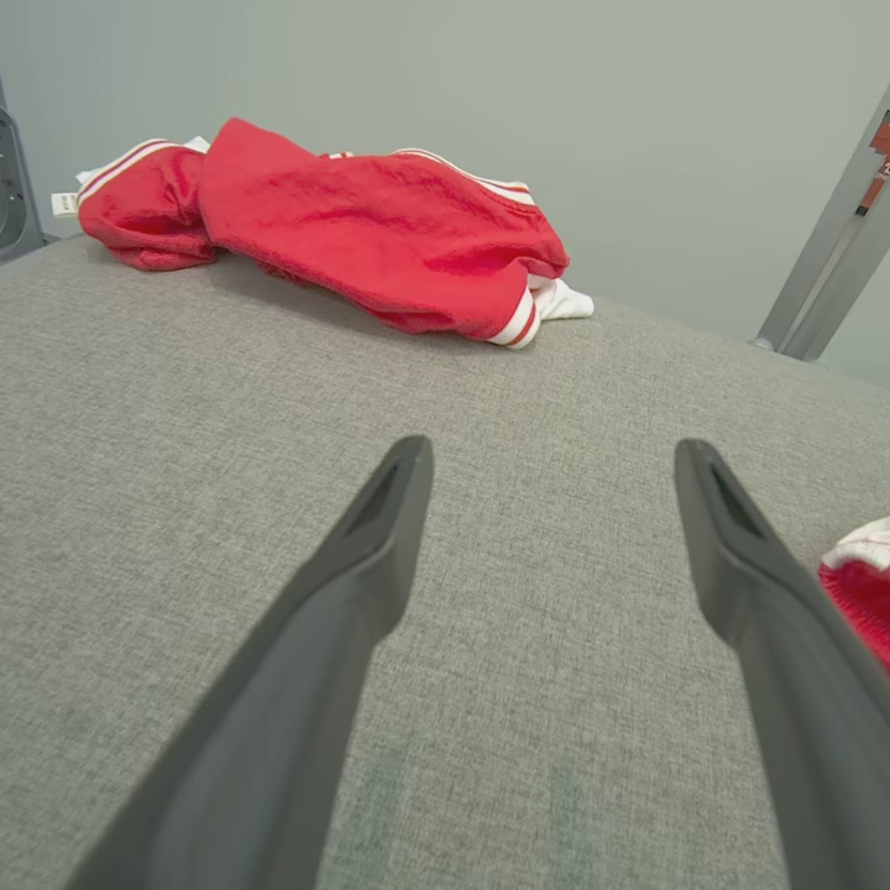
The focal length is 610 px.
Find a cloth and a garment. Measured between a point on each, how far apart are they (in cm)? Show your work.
Cloth: pixel (142, 220), depth ≈ 30.4 cm
Garment: pixel (428, 239), depth ≈ 33.1 cm
Difference across the image ≈ 14.2 cm
Depth difference = 33.1 − 30.4 = 2.7 cm
Distance = √(difference across the image² + depth difference²) = √(14.2² + 2.7²) = 14.5 cm
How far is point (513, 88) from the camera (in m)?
0.61
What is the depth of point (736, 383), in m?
0.35
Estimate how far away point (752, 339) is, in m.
0.72
